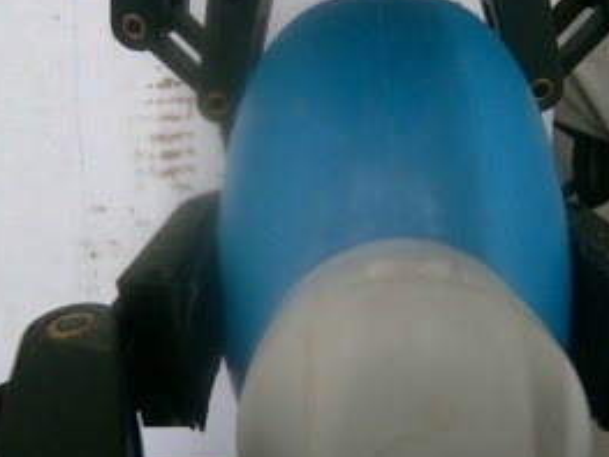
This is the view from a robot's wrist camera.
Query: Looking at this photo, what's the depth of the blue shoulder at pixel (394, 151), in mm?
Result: 74 millimetres.
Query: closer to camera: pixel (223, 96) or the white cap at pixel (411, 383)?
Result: The white cap at pixel (411, 383).
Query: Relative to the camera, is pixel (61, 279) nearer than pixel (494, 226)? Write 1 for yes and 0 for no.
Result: 0
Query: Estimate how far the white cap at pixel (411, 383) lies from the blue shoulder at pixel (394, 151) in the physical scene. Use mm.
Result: 33 millimetres.
